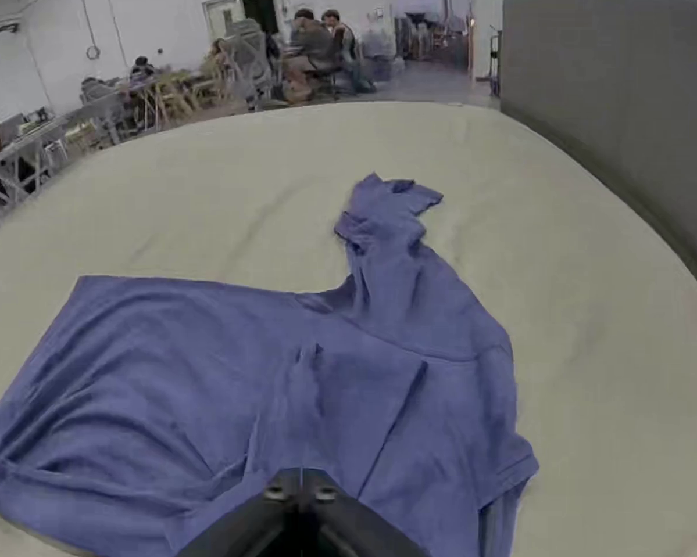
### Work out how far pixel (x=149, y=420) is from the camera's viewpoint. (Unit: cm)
About 23.2 cm.

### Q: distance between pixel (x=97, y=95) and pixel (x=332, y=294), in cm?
About 511.5 cm.

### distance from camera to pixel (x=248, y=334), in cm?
About 31.7 cm.

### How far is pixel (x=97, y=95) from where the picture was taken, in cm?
About 323.1 cm.

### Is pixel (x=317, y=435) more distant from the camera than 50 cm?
No.

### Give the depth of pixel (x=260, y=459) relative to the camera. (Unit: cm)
About 20.9 cm.

